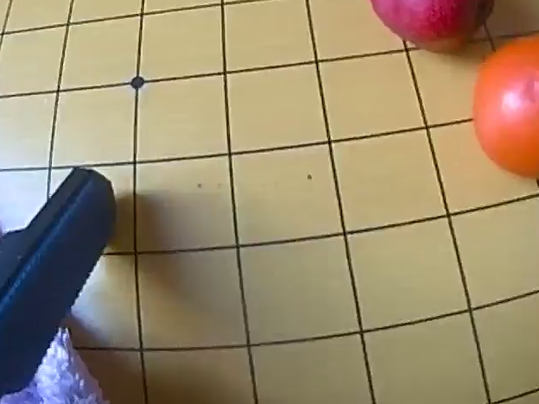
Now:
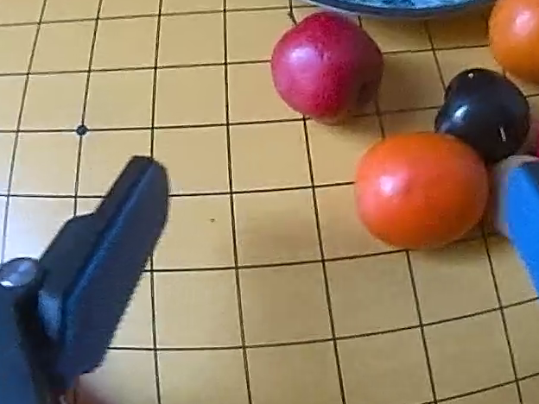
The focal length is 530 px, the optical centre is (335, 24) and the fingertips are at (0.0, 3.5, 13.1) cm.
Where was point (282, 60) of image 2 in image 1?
out of view
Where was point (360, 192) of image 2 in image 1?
[486, 122]
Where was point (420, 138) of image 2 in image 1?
out of view
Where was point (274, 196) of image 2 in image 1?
[380, 142]
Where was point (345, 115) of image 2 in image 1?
[460, 38]
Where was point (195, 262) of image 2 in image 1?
[292, 230]
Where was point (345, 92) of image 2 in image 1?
[464, 8]
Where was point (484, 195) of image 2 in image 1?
out of view
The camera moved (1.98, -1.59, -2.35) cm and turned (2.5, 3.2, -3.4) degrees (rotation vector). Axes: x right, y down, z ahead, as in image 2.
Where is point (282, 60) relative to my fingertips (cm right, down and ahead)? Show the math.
In image 1: out of view, so can't triangulate
Depth by eye ≈ 14.7 cm
Right of the camera = (x - centre x) × depth / focal length = (282 - 335) × 14.7 / 530 = -1.5 cm
Down from the camera = (y - centre y) × depth / focal length = (60 - 24) × 14.7 / 530 = 1.0 cm
From the fingertips = (right, down, depth) - fingertips = (-1.5, 1.0, 14.7) - (0.0, 3.5, 13.1) = (-1.5, -2.5, 1.6) cm
Would the fingertips close on that exact spot? no
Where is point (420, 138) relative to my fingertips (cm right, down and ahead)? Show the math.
In image 1: out of view, so can't triangulate
Depth by eye ≈ 13.1 cm
Right of the camera = (x - centre x) × depth / focal length = (420 - 335) × 13.1 / 530 = 2.1 cm
Down from the camera = (y - centre y) × depth / focal length = (138 - 24) × 13.1 / 530 = 2.8 cm
From the fingertips = (right, down, depth) - fingertips = (2.1, 2.8, 13.1) - (0.0, 3.5, 13.1) = (2.1, -0.7, 0.0) cm
Would the fingertips close on that exact spot? maybe
